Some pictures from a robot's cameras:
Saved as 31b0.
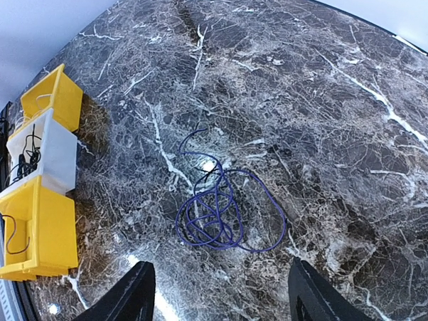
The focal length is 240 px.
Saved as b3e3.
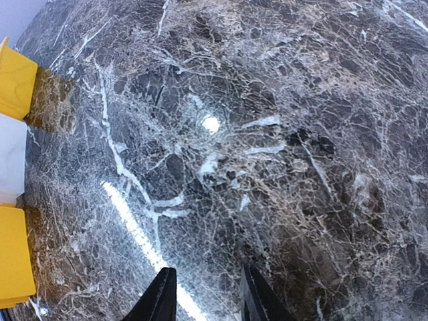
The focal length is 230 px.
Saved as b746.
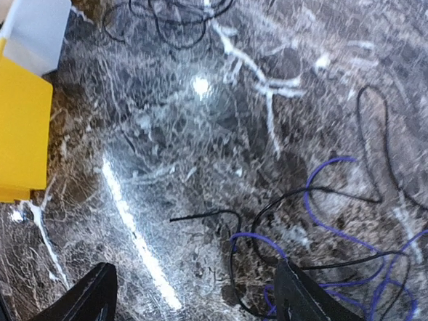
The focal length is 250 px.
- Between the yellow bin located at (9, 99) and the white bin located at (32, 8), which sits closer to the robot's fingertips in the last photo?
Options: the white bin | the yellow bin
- the yellow bin
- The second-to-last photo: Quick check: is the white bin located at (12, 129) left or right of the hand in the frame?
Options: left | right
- left
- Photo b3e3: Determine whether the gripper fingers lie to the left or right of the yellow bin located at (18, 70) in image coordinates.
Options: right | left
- right
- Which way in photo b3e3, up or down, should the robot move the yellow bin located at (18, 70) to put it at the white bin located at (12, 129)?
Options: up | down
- down
